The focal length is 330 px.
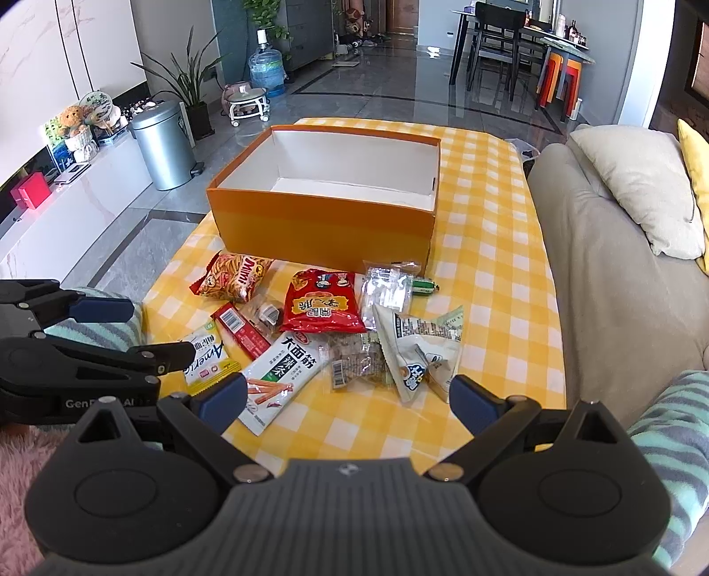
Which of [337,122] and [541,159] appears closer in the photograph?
[337,122]

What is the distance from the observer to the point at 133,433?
62mm

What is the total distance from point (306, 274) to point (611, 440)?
0.38 m

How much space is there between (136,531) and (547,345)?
427 mm

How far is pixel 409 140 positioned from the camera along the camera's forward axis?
1.561 ft

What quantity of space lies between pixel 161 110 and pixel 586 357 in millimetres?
1650

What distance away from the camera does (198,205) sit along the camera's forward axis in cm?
123.6

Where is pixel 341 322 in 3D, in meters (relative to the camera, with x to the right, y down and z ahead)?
(-0.010, 0.025, 0.348)

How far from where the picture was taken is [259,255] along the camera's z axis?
0.46 meters

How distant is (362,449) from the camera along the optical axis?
29.8cm

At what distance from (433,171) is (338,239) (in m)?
0.23

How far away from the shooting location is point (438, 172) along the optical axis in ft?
1.29

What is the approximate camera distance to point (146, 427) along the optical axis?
73 mm

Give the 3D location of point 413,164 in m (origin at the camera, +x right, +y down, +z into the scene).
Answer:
(0.101, -0.219, 0.505)

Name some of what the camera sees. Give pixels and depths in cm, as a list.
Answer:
- Ameria packet (204, 363): 34.1 cm
- white spicy-strip packet (279, 377): 33.0 cm
- red bag (321, 304): 36.6 cm
- white-grey bag (421, 350): 29.4 cm
- open orange box (319, 224): 38.7 cm

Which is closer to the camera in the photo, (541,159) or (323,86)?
(541,159)

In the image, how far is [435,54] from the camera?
3.36 meters

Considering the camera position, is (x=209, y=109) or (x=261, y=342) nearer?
(x=261, y=342)
